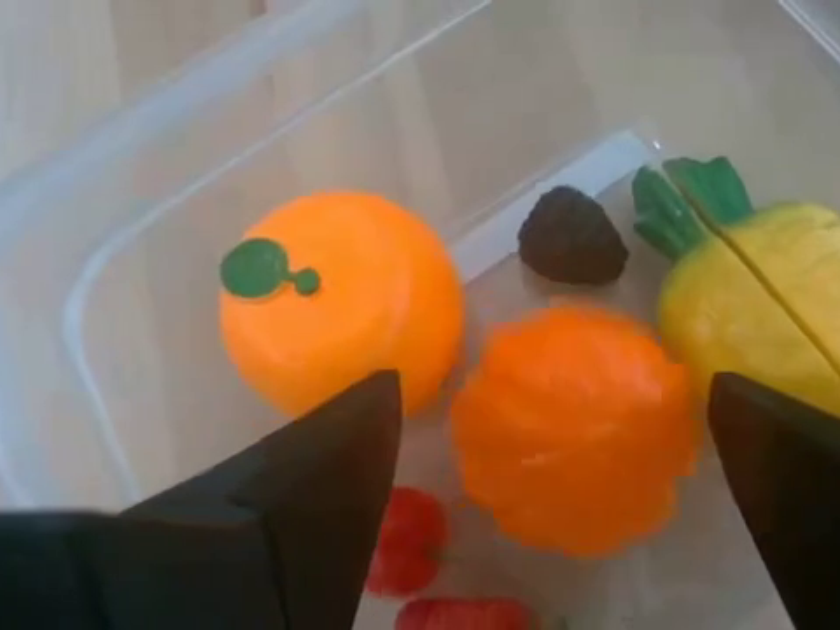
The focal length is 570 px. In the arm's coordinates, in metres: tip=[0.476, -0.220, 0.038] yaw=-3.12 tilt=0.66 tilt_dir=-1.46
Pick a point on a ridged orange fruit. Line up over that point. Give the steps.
Ridged orange fruit: pixel (573, 429)
Where the gripper would land: (547, 407)
Error right in the picture ≈ 0.005 m
Error up in the picture ≈ -0.004 m
Picture right, in the arm's axes = (cos(yaw), sin(yaw)) = (cos(-3.12), sin(-3.12)) = (-1.000, -0.022)
Picture up, in the arm's axes = (-sin(yaw), cos(yaw)) = (0.022, -1.000)
Move = error right * picture right + error up * picture up = 0.005 * (-1.000, -0.022) + (-0.004) * (0.022, -1.000) = (-0.005, 0.004) m
Target = tip + move = (0.476, -0.220) + (-0.005, 0.004) = (0.471, -0.216) m
Distance to move = sqrt((-0.005)^2 + 0.004^2) = 0.006 m
Lined up before the move (within 0.02 m)? 0.006 < 0.02, so yes
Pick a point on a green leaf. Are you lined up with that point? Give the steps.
Green leaf: pixel (254, 268)
Where the gripper would land: (547, 407)
Error right in the picture ≈ -0.056 m
Error up in the picture ≈ 0.026 m
Picture right, in the arm's axes = (cos(yaw), sin(yaw)) = (cos(-3.12), sin(-3.12)) = (-1.000, -0.022)
Picture up, in the arm's axes = (-sin(yaw), cos(yaw)) = (0.022, -1.000)
Move = error right * picture right + error up * picture up = -0.056 * (-1.000, -0.022) + 0.026 * (0.022, -1.000) = (0.057, -0.025) m
Target = tip + move = (0.476, -0.220) + (0.057, -0.025) = (0.533, -0.245) m
Distance to move = sqrt(0.057^2 + (-0.025)^2) = 0.062 m
Lined up (within 0.02 m)? 0.062 >= 0.02, so no
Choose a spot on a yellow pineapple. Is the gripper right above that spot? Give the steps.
Yellow pineapple: pixel (809, 305)
Where the gripper would land: (547, 407)
Error right in the picture ≈ 0.049 m
Error up in the picture ≈ 0.018 m
Picture right, in the arm's axes = (cos(yaw), sin(yaw)) = (cos(-3.12), sin(-3.12)) = (-1.000, -0.022)
Picture up, in the arm's axes = (-sin(yaw), cos(yaw)) = (0.022, -1.000)
Move = error right * picture right + error up * picture up = 0.049 * (-1.000, -0.022) + 0.018 * (0.022, -1.000) = (-0.049, -0.019) m
Target = tip + move = (0.476, -0.220) + (-0.049, -0.019) = (0.427, -0.239) m
Distance to move = sqrt((-0.049)^2 + (-0.019)^2) = 0.053 m
Lined up (within 0.02 m)? 0.053 >= 0.02, so no
